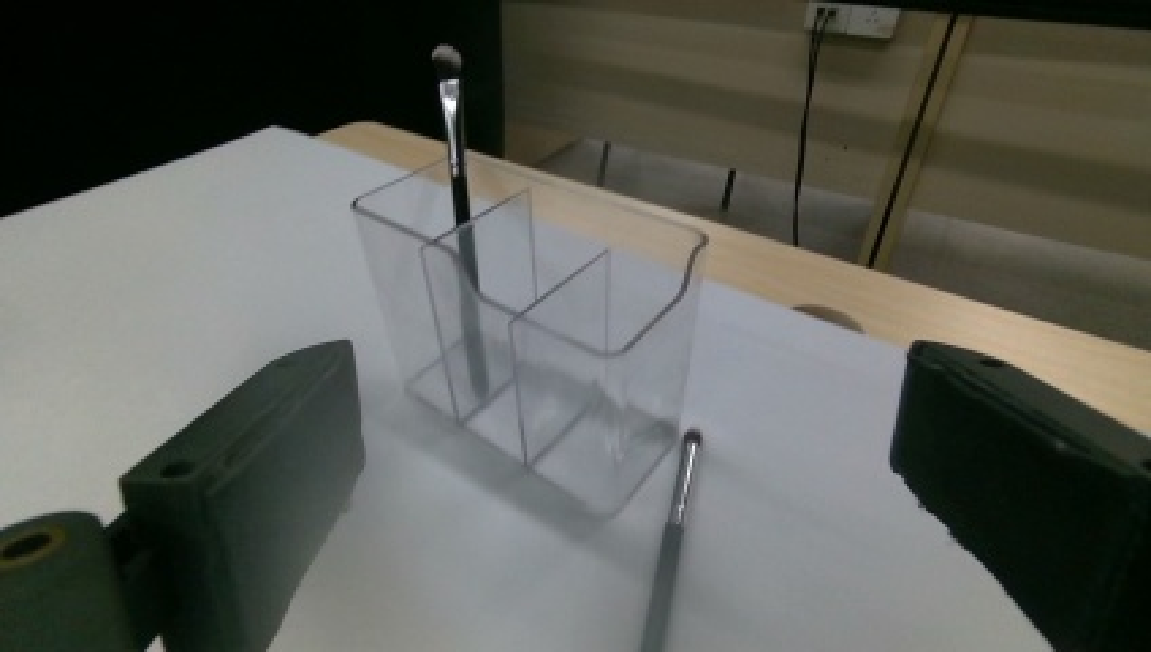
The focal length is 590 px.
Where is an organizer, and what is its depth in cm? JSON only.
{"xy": [541, 305], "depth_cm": 21.1}
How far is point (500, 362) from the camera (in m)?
0.216
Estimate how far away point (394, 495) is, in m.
0.244
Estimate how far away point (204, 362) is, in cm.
31.2
